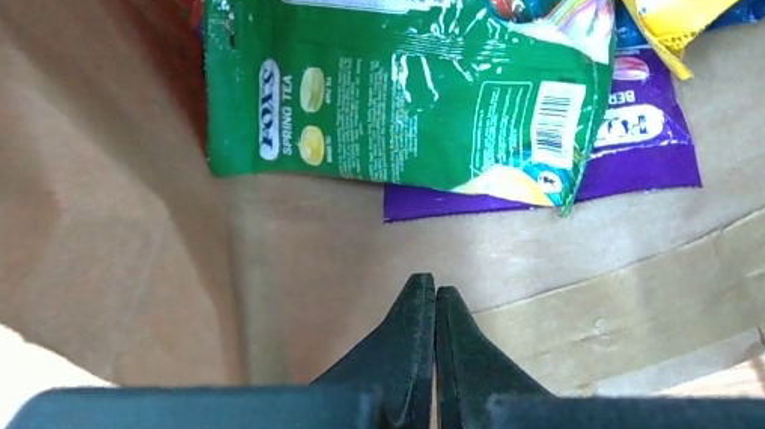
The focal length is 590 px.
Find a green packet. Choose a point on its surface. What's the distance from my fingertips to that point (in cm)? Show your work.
Where the fingertips would meet: at (435, 297), depth ≈ 14.9 cm
Green packet: at (410, 8), depth ≈ 21.8 cm
Forward = object depth - fingertip depth = 21.8 - 14.9 = 6.9 cm
Right of the fingertips ≈ -1.0 cm
Down from the fingertips ≈ -9.9 cm
Distance = √(forward² + right² + down²) = √(6.9² + (-1.0)² + (-9.9)²) = 12.1 cm
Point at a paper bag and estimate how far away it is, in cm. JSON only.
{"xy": [95, 237], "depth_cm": 14.0}
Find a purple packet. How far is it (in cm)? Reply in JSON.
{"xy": [645, 151], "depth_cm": 24.8}
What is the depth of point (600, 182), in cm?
25.0
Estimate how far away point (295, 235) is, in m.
0.254
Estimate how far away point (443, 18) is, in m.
0.218
